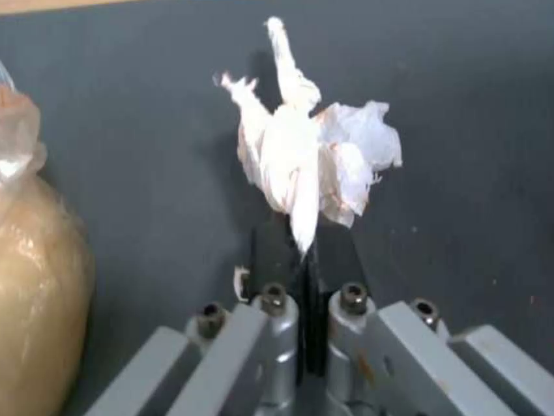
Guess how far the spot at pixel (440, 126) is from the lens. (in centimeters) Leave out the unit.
14.9
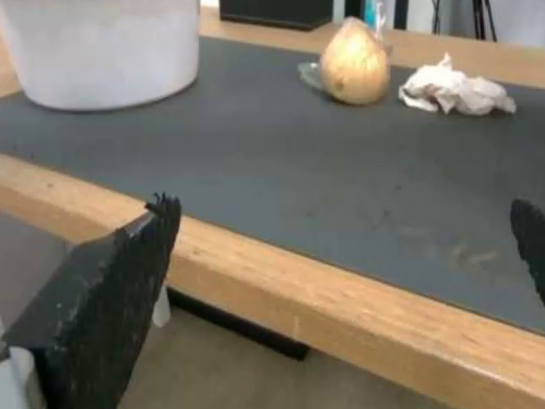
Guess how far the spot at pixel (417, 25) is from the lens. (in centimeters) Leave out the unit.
177.0
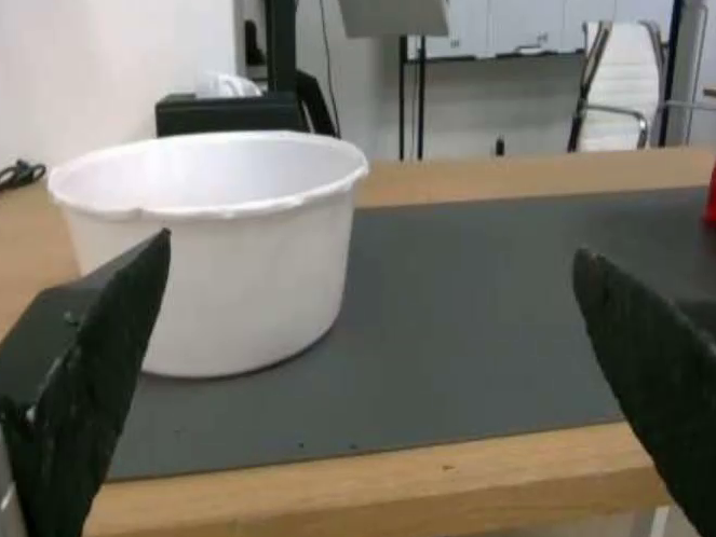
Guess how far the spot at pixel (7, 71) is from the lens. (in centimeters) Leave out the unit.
76.7
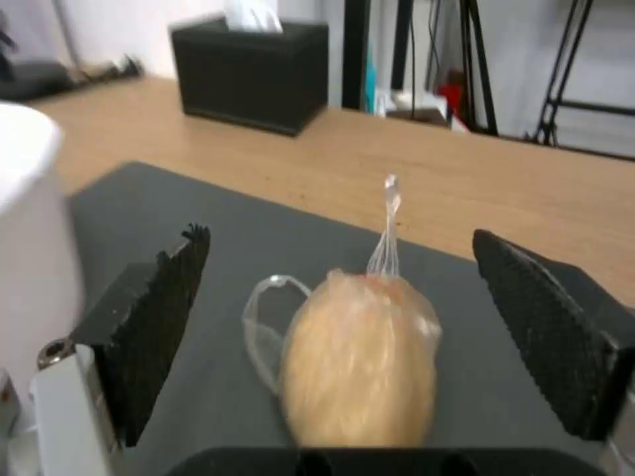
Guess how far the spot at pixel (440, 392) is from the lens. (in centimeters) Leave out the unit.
18.6
